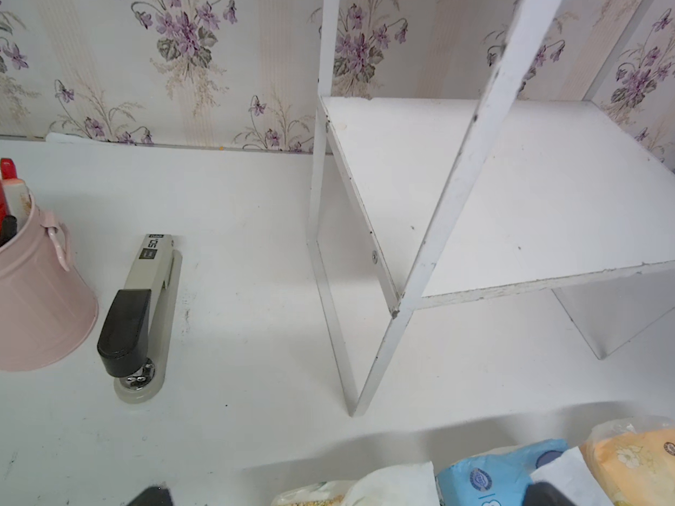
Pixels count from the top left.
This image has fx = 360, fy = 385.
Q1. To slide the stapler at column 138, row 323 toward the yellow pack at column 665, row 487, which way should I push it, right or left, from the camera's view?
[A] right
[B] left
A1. A

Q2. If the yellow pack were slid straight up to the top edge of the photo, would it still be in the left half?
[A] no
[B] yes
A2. A

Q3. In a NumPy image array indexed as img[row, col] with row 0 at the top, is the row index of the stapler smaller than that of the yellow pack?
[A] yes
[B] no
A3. A

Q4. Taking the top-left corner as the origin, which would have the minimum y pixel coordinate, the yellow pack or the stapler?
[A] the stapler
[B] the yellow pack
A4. A

